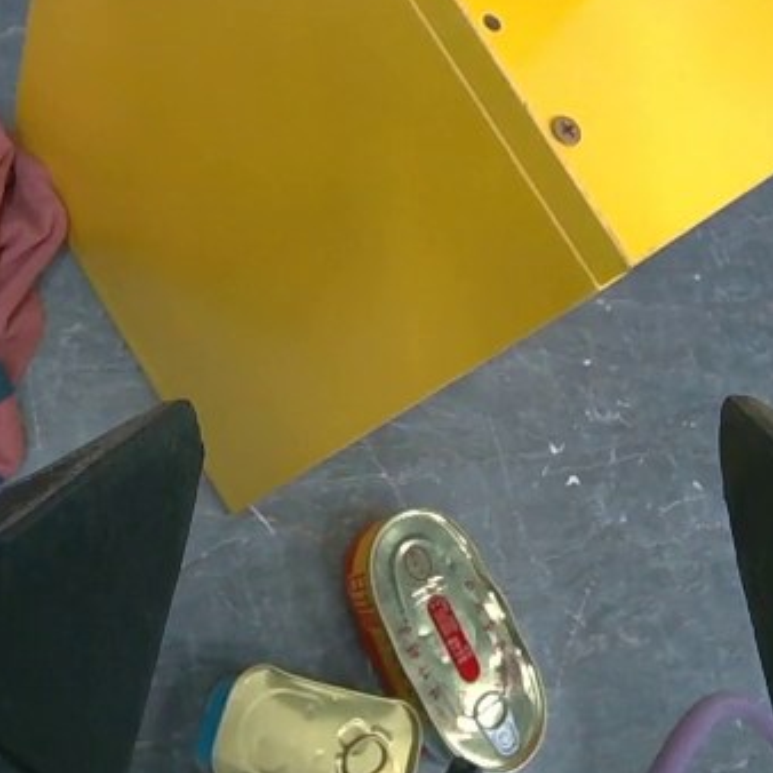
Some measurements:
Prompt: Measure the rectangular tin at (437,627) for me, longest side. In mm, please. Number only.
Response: 146

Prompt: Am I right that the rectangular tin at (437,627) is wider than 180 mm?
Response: No

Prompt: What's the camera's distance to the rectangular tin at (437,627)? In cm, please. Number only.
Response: 47.9

